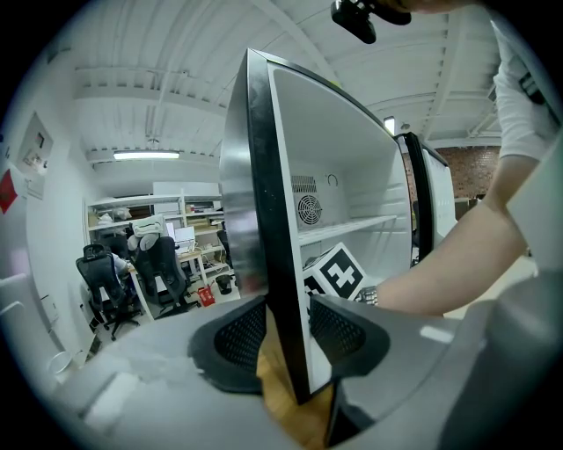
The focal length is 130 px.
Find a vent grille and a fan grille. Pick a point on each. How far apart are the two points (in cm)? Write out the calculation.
Vent grille: pixel (302, 183), depth ≈ 35.7 cm
Fan grille: pixel (310, 210), depth ≈ 35.5 cm
Difference in the image plane ≈ 8.0 cm
Depth difference = 35.7 - 35.5 = 0.2 cm
Distance = sqrt(difference in the image plane^2 + depth difference^2) = sqrt(8.0^2 + 0.2^2) = 8.0 cm
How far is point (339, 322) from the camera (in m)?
0.064
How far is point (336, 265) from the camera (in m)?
0.154
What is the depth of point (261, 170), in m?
0.089
